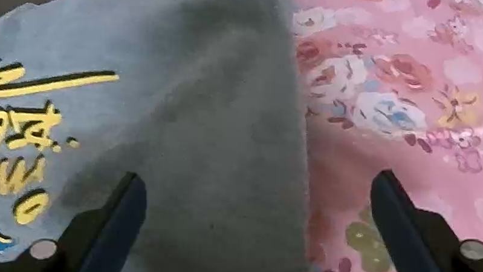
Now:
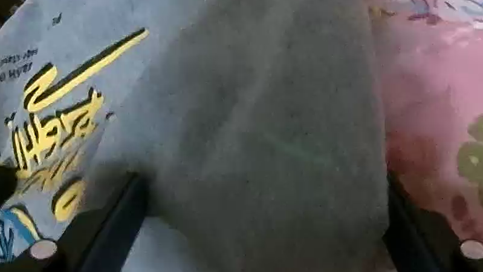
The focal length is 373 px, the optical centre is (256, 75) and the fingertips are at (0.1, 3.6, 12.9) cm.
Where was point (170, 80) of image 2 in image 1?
[139, 127]
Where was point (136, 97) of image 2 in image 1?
[102, 133]
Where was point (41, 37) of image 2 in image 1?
[14, 49]
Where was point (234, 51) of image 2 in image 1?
[198, 111]
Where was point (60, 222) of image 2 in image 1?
[21, 225]
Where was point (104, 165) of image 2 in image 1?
[69, 185]
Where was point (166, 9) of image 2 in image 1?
[141, 60]
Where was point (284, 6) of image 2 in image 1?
[242, 86]
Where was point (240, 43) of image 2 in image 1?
[205, 106]
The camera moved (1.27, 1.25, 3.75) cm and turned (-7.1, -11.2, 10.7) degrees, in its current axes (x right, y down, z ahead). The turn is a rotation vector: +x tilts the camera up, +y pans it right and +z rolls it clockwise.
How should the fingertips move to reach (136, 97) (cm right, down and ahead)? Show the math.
In image 1: (102, 133)
Lens distortion: too large to triangulate
Depth ≈ 13.8 cm
Right of the camera ≈ -4.6 cm
Down from the camera ≈ 0.9 cm
From the fingertips = (right, down, depth) − fingertips = (-4.6, 0.9, 13.8) − (0.1, 3.6, 12.9) = (-4.7, -2.7, 0.9) cm
Would closing now pinch that exact spot? no
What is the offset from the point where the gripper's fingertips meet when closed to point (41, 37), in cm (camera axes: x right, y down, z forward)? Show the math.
In image 1: (14, 49)
Lens distortion: too large to triangulate
Depth ≈ 20.9 cm
Right of the camera ≈ -13.7 cm
Down from the camera ≈ -2.4 cm
From the fingertips = (right, down, depth) − fingertips = (-13.7, -2.4, 20.9) − (0.1, 3.6, 12.9) = (-13.8, -6.0, 8.0) cm
Would closing now pinch that exact spot? no
